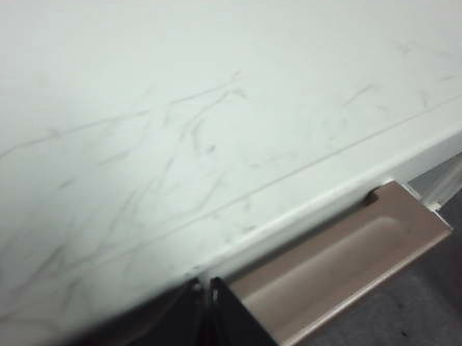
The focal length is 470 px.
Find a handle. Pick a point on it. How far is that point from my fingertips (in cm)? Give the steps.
Where the fingertips would meet: pixel (206, 275), depth: about 13.3 cm
Handle: pixel (340, 263), depth: about 14.6 cm
Ahead = object depth - fingertip depth = 14.6 - 13.3 = 1.3 cm
Right of the fingertips: about 4.1 cm
Down from the fingertips: about -0.1 cm
Straight-line distance = sqrt(ahead^2 + right^2 + down^2) = sqrt(1.3^2 + 4.1^2 + (-0.1)^2) = 4.3 cm
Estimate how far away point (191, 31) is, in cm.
18.6
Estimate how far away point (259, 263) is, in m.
0.15
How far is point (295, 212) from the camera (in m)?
0.14
